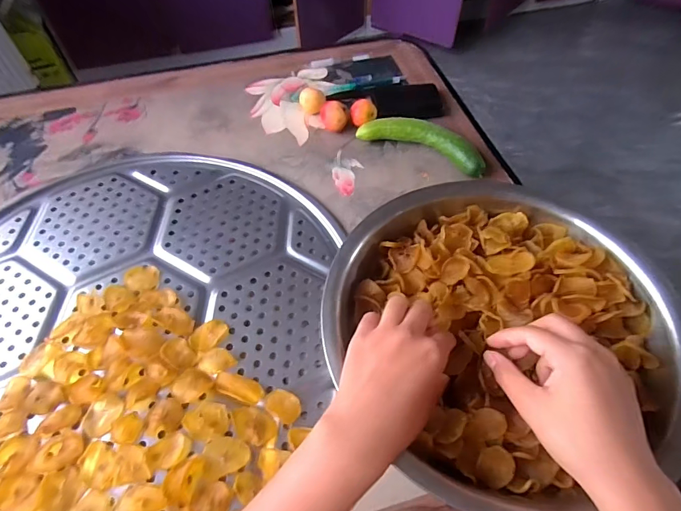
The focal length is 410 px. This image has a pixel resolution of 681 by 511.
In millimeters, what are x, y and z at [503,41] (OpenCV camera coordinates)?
(861, -1125, 2170)

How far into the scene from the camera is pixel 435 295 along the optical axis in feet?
1.300

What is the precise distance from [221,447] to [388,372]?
0.194m

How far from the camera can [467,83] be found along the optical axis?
5.837 ft

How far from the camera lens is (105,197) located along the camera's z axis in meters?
0.548

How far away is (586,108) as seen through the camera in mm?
2088

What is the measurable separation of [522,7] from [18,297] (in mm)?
2493

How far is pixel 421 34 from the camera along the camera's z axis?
1896 mm

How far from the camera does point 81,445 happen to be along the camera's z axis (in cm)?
37.9

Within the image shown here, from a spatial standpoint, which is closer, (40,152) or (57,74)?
(40,152)

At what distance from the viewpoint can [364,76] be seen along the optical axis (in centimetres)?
70.1

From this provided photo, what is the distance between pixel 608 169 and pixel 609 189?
0.669 metres

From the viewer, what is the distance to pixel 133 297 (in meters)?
0.462

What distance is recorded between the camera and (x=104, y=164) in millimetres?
593

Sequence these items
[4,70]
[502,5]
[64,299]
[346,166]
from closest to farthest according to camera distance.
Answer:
[64,299] → [346,166] → [4,70] → [502,5]

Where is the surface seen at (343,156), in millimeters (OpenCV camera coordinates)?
(4, -144, 599)

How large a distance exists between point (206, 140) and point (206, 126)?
0.108ft

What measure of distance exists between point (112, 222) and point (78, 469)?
0.945 ft

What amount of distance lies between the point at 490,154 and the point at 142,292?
19.30 inches

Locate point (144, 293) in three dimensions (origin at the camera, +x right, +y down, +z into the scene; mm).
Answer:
(-221, 43, 465)

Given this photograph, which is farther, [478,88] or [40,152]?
[478,88]

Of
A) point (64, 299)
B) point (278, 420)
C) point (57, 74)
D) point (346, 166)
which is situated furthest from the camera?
point (57, 74)
